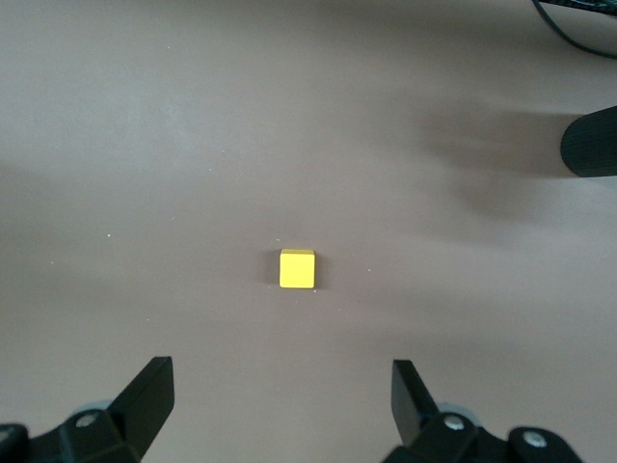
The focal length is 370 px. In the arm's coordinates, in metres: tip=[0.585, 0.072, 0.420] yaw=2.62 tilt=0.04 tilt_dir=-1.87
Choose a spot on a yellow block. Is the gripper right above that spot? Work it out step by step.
Yellow block: at (296, 260)
Spot straight below the gripper: (303, 255)
Error right in the image ≈ -0.010 m
Error up in the image ≈ -0.008 m
Image right, in the arm's axes = (cos(yaw), sin(yaw)) = (cos(2.62), sin(2.62)) = (-0.867, 0.498)
Image up, in the arm's axes = (-sin(yaw), cos(yaw)) = (-0.498, -0.867)
Move = error right · image right + error up · image up = -0.010 · (-0.867, 0.498) + (-0.008) · (-0.498, -0.867) = (0.013, 0.002) m
Goal = tip + move = (0.585, 0.072) + (0.013, 0.002) = (0.598, 0.074) m
Length of the move = √(0.013² + 0.002²) = 0.013 m
Lined up (within 0.02 m)? 0.013 < 0.02, so yes
